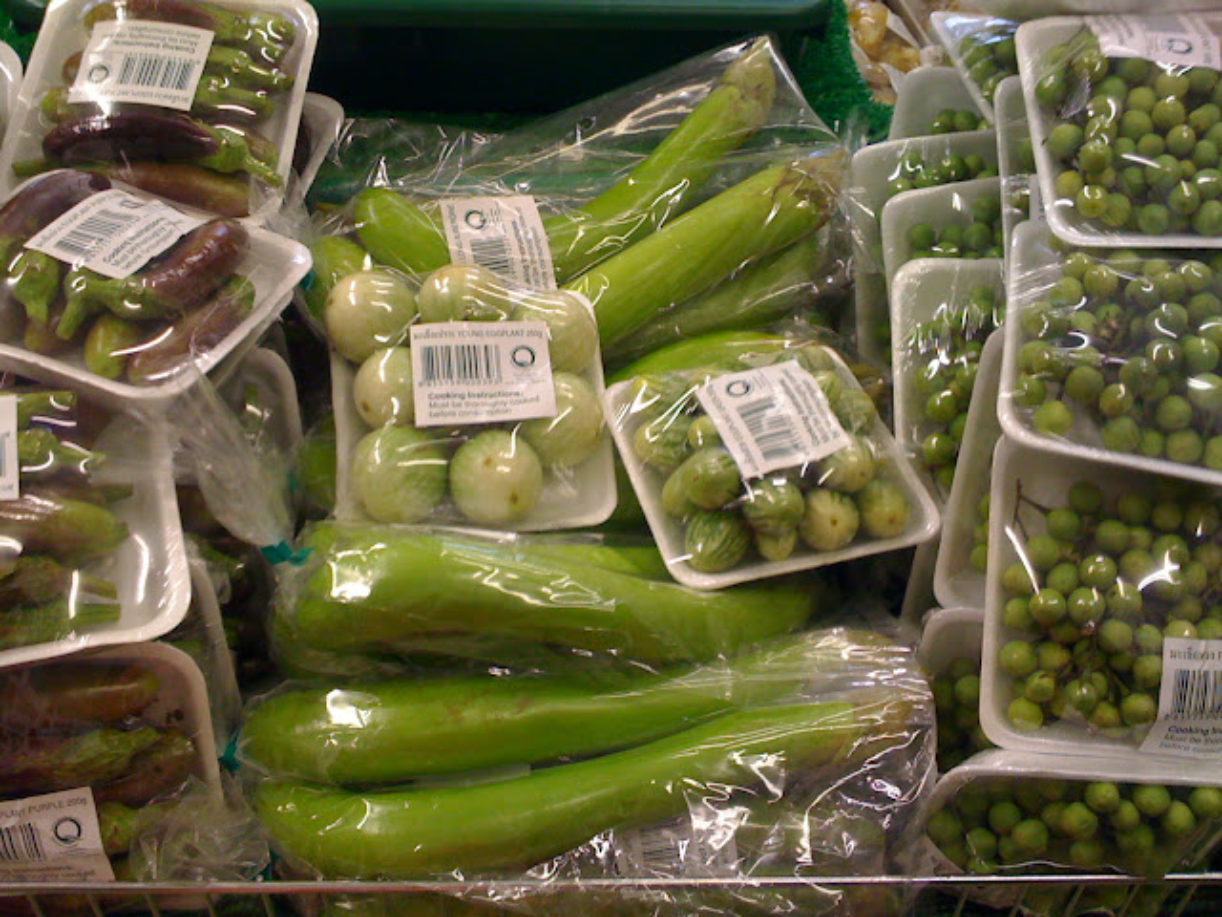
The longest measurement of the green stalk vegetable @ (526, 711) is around 274 mm.
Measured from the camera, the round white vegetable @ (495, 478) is 660 mm away.
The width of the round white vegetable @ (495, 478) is 40 mm.
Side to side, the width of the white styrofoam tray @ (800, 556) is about 134 mm.
